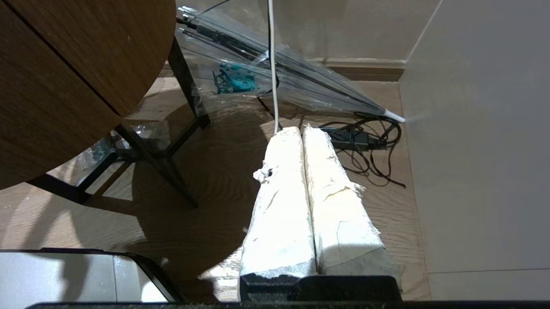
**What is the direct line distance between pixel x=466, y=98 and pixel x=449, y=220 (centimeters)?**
Estimated: 23.4 cm.

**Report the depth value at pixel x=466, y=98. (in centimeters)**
51.1 cm from the camera.

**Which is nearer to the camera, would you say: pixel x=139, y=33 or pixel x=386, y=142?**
It looks like pixel x=139, y=33 is nearer.

